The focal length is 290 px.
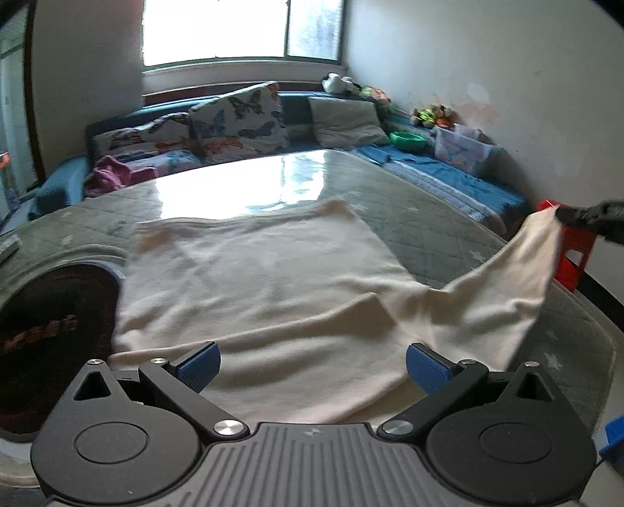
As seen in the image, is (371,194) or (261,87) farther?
(261,87)

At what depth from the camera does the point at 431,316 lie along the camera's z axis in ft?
0.777

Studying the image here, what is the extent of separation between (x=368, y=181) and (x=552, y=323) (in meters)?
0.388

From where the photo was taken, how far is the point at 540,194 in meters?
1.445

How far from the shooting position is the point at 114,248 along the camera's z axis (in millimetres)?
302

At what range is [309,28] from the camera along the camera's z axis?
217.9 centimetres

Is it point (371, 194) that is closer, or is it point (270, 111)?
point (371, 194)

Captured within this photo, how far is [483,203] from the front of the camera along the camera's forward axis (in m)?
1.301

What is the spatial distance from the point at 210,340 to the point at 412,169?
1.661m

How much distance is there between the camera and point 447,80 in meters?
1.720

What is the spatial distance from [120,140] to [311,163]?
1417 mm

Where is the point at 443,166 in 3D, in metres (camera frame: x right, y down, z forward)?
(0.883, -0.727, 1.717)

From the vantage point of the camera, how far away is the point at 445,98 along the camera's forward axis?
1.818 m

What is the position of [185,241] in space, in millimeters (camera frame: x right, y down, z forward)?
(-146, -36, 303)

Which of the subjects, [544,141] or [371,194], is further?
[544,141]

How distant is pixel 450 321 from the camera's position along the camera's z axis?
0.242m

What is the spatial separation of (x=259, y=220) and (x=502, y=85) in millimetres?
2124

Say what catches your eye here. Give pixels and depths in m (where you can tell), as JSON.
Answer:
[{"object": "clear box", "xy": [464, 148]}, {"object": "grey quilted table", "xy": [409, 218], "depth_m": 0.401}, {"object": "cream garment", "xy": [265, 273], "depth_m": 0.277}, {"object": "red stool", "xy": [573, 253]}, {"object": "green bowl", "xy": [408, 141], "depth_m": 1.854}]
